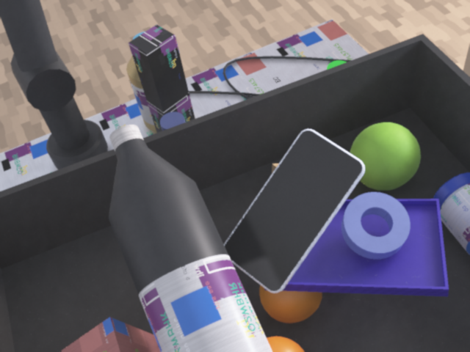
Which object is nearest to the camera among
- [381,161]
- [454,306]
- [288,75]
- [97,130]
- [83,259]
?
[454,306]

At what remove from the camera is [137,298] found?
67.0 cm

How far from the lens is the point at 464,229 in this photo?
624mm

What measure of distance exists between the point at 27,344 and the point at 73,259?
113 mm

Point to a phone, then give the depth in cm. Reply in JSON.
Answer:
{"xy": [293, 210], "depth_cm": 56.8}

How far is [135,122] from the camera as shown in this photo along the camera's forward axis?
0.86 metres

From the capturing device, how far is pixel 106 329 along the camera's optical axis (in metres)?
0.53

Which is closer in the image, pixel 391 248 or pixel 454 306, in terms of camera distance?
pixel 391 248

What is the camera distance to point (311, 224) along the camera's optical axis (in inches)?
22.04

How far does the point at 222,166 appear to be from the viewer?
2.440 feet

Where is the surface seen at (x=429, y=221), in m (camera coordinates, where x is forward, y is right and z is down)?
(0.606, 0.204, 0.047)

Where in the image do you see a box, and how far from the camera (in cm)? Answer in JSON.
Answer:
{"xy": [161, 74], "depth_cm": 68.0}

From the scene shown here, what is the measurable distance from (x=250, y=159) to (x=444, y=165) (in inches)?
9.75

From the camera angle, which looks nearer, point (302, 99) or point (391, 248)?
point (391, 248)

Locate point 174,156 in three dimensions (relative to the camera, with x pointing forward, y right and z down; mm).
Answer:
(696, -73, -23)

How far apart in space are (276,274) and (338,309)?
11.2 cm

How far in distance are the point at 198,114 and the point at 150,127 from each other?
0.07 metres

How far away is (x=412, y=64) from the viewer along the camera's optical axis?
2.446ft

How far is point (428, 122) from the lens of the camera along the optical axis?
777 millimetres
